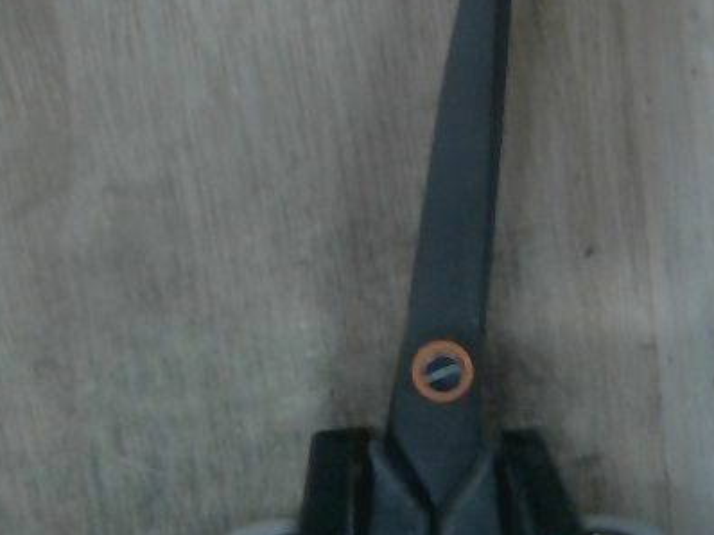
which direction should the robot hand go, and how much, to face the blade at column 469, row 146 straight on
1 centimetre to the right and 7 centimetres up.
